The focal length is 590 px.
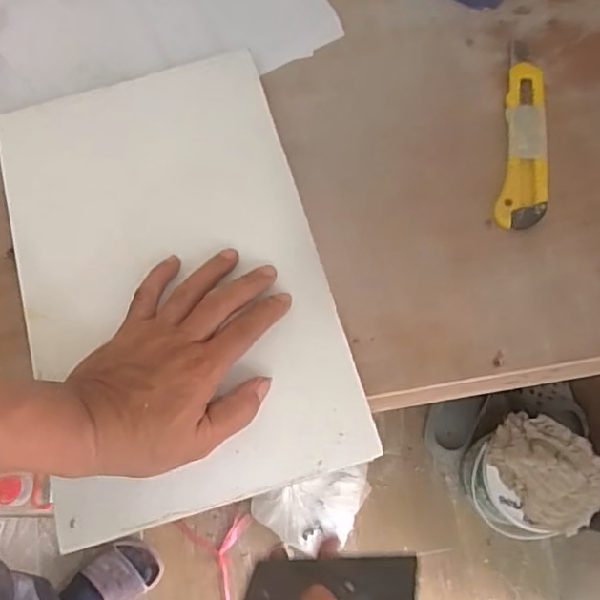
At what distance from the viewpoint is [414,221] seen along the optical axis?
44.6 centimetres

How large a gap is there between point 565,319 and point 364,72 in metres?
0.26

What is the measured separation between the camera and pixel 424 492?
1.12 m

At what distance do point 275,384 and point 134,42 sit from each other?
32.1 cm

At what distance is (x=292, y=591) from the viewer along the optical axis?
37.7cm

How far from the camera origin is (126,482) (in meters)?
0.38

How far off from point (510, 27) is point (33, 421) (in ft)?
1.58

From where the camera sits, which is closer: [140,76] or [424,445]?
[140,76]

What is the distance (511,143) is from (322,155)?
5.72 inches

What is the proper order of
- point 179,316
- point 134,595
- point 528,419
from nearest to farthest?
1. point 179,316
2. point 528,419
3. point 134,595

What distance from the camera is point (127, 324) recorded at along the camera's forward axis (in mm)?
390

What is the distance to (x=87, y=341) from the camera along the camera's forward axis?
41.3 cm

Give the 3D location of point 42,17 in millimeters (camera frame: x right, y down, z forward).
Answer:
(-218, -239, 496)

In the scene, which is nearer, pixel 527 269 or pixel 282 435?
pixel 282 435

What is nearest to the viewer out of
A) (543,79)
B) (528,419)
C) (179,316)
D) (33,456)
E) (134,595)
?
(33,456)

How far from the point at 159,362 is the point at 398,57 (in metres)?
0.33

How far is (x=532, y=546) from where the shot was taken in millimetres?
1092

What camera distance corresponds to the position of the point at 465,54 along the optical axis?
0.50 metres

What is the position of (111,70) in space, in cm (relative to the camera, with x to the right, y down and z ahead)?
(-15.9, -19.4, 49.5)

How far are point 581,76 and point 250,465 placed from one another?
410mm

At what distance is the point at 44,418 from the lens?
1.037 feet

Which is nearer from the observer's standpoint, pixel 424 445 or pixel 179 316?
pixel 179 316

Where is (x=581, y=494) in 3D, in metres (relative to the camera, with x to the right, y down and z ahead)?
(0.432, 0.299, 0.907)
